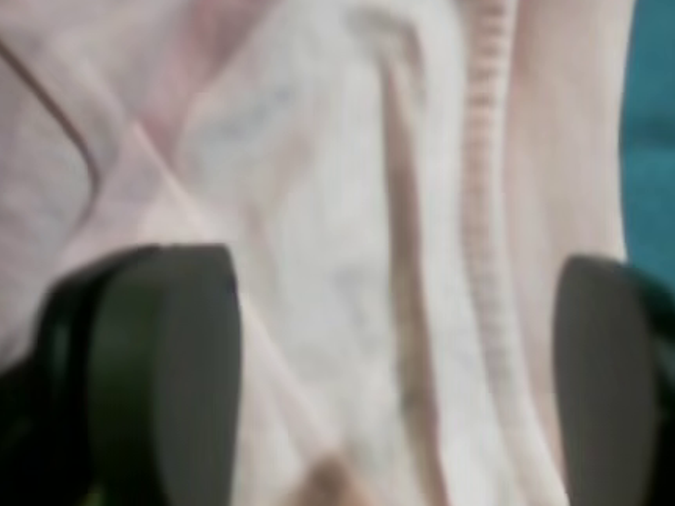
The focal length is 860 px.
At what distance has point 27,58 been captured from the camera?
0.404 feet

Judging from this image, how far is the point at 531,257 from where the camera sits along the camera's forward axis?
0.15 m

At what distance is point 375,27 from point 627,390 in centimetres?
9.0

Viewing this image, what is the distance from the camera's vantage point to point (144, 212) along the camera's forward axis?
0.15 m

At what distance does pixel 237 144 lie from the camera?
0.497ft

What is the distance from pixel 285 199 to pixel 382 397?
38 millimetres

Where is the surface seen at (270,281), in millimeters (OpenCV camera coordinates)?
(-11, 5, 148)

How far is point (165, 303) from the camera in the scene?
8.7 cm

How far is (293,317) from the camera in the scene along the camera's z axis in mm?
148

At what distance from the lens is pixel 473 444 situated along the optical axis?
0.14 m

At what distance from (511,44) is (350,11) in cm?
2.9

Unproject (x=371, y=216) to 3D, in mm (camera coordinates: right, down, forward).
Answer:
(6, -6, 150)

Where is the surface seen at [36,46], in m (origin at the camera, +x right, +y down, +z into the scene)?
(-0.040, -0.027, 0.124)

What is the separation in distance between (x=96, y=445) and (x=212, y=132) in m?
0.08

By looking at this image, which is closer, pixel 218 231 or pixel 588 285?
pixel 588 285

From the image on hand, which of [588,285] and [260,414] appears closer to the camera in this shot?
[588,285]

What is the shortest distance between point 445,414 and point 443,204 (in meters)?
0.04

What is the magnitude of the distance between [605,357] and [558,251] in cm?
5.8

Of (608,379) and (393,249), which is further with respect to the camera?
(393,249)

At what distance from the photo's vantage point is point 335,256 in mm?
149

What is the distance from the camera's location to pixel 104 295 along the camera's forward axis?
0.280 ft
